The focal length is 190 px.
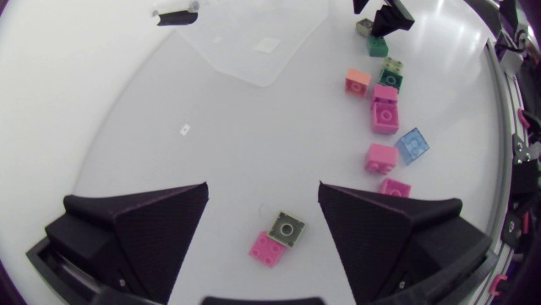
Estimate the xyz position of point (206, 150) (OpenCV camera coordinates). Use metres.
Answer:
(-0.083, 0.018, 0.276)

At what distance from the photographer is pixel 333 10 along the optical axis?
32.8 centimetres

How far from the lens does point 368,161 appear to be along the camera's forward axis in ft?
0.588

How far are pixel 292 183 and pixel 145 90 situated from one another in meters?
0.433

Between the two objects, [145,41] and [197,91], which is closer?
[197,91]

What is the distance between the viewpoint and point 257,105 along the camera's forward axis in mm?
280

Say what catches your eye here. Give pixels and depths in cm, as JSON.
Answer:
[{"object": "magenta brick", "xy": [268, 248], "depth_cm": 17.6}]

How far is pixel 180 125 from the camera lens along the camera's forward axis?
1.040 ft

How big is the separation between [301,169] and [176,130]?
226mm

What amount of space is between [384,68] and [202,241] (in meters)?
0.343

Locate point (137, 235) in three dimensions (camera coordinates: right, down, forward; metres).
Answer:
(-0.040, 0.031, 0.045)

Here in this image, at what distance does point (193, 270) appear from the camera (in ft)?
0.673

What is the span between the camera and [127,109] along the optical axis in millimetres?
422

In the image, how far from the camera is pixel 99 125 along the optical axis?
1.477 feet

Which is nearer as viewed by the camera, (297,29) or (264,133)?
(264,133)

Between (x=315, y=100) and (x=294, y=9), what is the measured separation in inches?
10.41

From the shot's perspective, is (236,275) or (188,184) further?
(188,184)

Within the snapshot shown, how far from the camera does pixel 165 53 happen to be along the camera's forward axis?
0.470 metres
